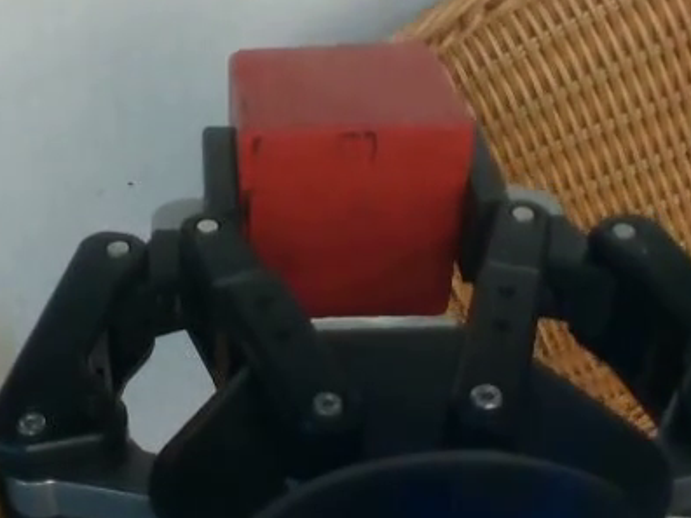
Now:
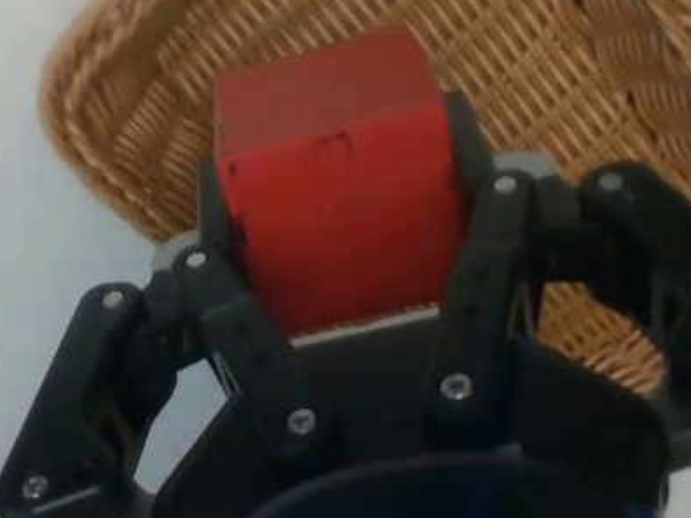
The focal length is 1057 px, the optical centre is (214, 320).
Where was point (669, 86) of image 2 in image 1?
out of view
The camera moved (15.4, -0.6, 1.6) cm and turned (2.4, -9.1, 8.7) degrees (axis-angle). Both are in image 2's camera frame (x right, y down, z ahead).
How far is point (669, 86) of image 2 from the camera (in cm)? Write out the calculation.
In image 1: out of view, so can't triangulate
Depth: about 37.4 cm
